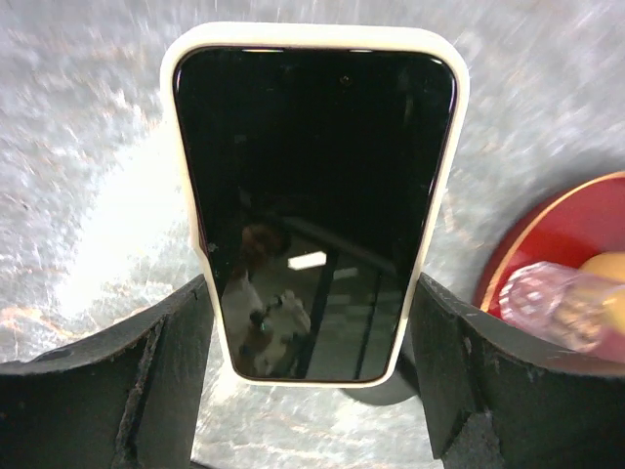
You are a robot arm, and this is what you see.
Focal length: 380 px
What depth does the camera see the phone located at (312, 195) at (cm)? 11.5 cm
is the phone located at (312, 195) thinner than 5 cm across
Reply YES or NO. NO
